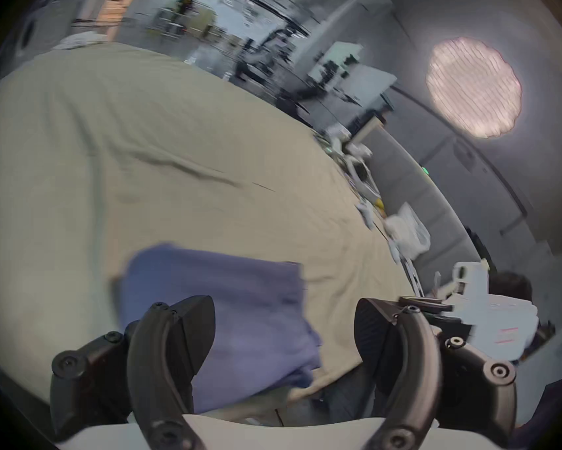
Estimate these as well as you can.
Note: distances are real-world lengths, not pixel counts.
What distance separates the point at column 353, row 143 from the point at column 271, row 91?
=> Close to 312.7 cm.
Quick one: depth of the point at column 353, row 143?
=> Close to 125.5 cm.
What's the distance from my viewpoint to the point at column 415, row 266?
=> Somewhere near 80.9 cm.
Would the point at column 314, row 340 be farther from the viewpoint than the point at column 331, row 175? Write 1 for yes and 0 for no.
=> 0
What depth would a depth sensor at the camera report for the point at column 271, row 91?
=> 330.7 cm or so.
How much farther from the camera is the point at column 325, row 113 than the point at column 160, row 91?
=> Close to 278.2 cm.
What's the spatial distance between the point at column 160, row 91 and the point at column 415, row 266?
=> Looks like 128.9 cm.
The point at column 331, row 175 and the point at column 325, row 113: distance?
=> The distance is about 315.1 cm.
